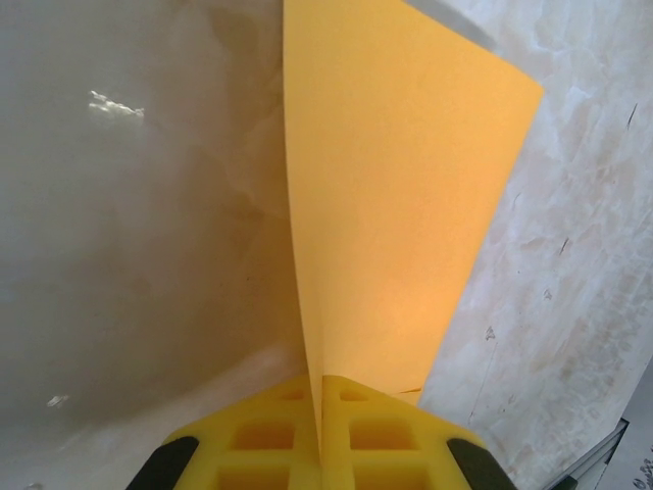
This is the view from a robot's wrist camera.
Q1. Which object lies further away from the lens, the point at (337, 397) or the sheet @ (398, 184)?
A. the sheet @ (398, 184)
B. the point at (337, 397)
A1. A.

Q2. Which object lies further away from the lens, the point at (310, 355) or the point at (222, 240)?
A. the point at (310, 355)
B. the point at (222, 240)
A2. A.

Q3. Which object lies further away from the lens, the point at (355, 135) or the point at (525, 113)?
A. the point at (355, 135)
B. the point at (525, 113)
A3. B.

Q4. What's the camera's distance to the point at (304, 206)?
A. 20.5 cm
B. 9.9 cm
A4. B.

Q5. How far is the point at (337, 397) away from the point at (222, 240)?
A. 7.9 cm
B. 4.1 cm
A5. B.

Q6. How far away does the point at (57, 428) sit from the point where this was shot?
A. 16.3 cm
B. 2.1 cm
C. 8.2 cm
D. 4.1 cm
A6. C.

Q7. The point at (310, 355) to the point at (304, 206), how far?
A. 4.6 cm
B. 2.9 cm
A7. A.

